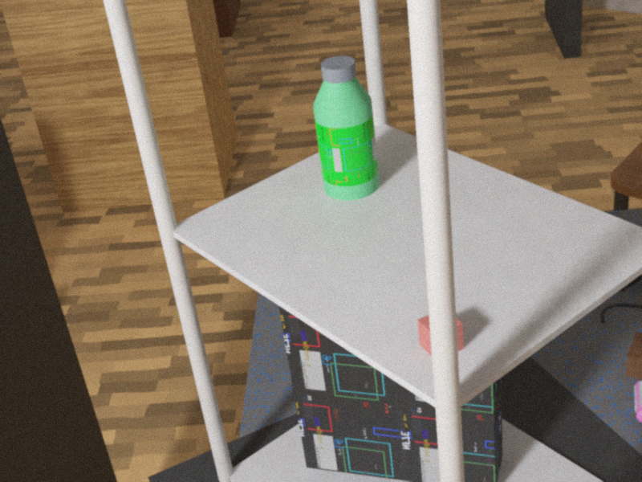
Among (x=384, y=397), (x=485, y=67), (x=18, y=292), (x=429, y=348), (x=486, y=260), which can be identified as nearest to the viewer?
(x=429, y=348)

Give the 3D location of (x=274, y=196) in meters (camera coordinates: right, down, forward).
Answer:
(-0.045, -0.042, 0.942)

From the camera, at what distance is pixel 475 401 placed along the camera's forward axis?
37.71 inches

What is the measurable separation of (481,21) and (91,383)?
2.284 meters

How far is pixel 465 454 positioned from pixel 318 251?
11.57 inches

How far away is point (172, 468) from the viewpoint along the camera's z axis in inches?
43.78

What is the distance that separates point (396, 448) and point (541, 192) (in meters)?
0.314

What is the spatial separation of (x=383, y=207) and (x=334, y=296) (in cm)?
13.8

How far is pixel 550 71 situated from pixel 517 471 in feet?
8.427

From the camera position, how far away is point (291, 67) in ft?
12.130

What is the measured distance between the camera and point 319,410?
1.025 meters

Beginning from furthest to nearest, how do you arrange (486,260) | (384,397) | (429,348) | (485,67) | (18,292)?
(485,67), (18,292), (384,397), (486,260), (429,348)

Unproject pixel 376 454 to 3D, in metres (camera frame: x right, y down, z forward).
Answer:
(0.058, 0.223, 1.037)

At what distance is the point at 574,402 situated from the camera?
1126 millimetres

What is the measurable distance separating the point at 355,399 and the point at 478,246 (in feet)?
0.821

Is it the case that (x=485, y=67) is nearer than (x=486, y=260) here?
No

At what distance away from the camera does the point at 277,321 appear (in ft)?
4.322

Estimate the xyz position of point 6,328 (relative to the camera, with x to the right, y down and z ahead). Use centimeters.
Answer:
(-43.2, 12.1, 136.3)

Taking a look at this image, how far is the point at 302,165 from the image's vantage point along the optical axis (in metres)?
0.987

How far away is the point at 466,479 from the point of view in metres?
1.021

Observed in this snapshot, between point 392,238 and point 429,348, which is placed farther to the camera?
point 392,238

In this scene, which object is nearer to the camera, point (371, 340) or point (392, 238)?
point (371, 340)

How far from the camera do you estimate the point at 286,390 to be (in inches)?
47.25
